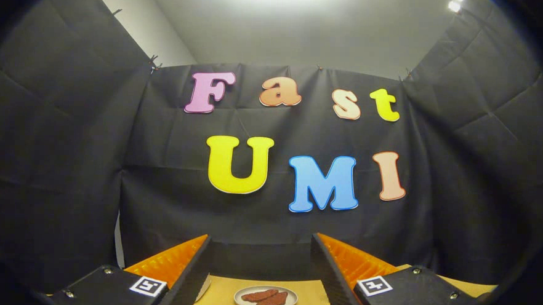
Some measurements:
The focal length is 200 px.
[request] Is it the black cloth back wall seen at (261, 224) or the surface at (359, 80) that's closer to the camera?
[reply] It looks like the black cloth back wall seen at (261, 224) is nearer.
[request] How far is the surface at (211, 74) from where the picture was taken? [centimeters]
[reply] Looks like 109.1 cm.
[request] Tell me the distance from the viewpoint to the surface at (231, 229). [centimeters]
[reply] Roughly 77.2 cm from the viewpoint.
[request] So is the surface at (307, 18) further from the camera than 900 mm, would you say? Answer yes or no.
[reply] Yes
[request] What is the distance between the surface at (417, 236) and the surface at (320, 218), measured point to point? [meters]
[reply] About 0.615 m apart.
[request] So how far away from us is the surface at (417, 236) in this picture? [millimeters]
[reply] That's 795 mm.
